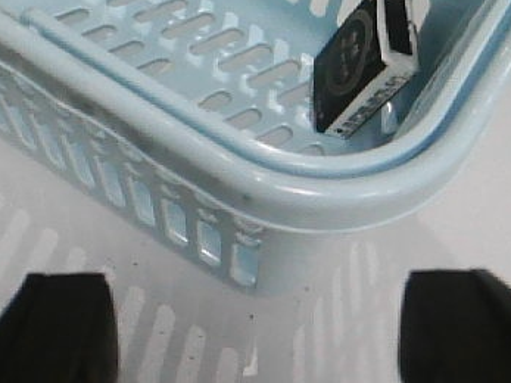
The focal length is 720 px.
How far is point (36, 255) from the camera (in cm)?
38.4
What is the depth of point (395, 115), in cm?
41.2
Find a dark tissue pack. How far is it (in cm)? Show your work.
Position in the image: (368, 59)
Edges: (315, 123), (410, 10)
Span in pixels = √((410 - 315)² + (123 - 10)²) = 148 px
Physical span ≈ 8.3 cm
Distance from the camera = focal length × physical span / span in pixels = 720 × 8.3 / 148 = 40.4 cm
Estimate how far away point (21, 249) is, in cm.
38.5
